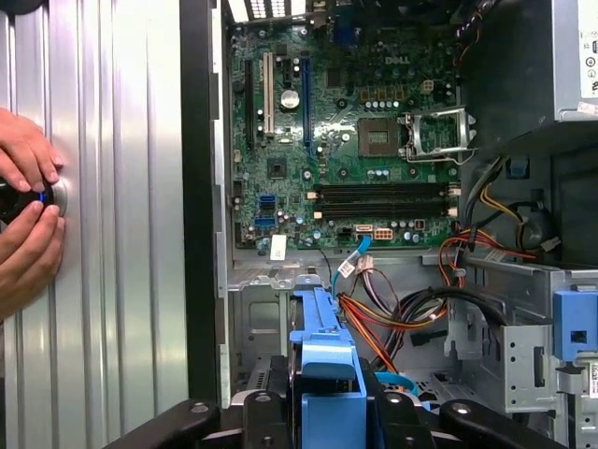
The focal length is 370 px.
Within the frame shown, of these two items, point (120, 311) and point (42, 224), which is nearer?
point (42, 224)

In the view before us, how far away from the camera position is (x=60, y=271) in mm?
420

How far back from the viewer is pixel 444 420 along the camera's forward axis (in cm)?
10.5

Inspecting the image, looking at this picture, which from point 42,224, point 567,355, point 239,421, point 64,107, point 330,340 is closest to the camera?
point 239,421

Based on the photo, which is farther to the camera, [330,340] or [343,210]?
[343,210]

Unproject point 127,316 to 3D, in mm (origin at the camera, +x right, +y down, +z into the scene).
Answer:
(-196, 100, 420)

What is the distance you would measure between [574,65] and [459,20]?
146 millimetres

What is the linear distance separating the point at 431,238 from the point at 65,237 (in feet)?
1.347

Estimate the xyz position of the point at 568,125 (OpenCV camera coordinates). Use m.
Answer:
(0.198, -0.076, 0.269)

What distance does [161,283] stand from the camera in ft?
1.377

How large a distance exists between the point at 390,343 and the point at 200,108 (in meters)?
0.264

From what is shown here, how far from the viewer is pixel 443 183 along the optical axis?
0.393 meters

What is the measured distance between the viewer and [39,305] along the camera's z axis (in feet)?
1.378

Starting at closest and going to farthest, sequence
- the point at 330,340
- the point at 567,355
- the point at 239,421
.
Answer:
the point at 239,421, the point at 330,340, the point at 567,355

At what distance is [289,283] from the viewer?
261mm

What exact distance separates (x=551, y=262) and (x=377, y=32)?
0.305 meters

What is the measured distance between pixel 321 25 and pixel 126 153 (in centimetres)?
25.5

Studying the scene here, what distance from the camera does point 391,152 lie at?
39.6cm

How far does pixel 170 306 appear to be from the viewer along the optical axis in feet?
1.379

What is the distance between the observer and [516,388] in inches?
10.06

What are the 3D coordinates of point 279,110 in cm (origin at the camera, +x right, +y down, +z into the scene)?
(-2.1, -12.8, 39.8)

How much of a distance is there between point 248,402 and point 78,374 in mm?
411
